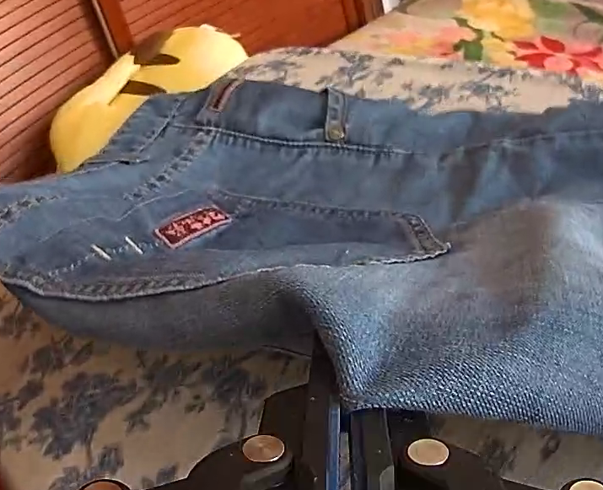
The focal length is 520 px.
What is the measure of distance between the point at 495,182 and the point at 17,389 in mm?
319

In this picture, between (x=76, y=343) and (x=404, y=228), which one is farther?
(x=76, y=343)

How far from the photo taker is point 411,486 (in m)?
0.079

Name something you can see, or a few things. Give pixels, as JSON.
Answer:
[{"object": "jeans", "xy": [562, 260]}]

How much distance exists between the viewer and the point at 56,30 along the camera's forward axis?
0.810 meters

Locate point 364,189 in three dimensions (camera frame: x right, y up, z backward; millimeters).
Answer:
(37, 32, -300)

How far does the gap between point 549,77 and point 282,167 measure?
0.822 ft

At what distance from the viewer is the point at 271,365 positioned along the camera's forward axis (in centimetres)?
26.1

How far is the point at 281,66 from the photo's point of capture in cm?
54.0

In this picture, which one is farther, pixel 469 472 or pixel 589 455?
pixel 589 455

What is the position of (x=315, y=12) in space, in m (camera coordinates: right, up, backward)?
(0.031, 0.602, -1.252)

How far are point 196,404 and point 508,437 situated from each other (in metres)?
0.151

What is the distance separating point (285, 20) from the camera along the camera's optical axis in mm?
1184

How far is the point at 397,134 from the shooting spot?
323 millimetres

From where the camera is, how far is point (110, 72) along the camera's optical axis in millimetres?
785

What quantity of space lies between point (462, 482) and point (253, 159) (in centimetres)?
28.4

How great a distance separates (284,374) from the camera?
0.254m

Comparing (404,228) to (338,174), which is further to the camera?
(338,174)
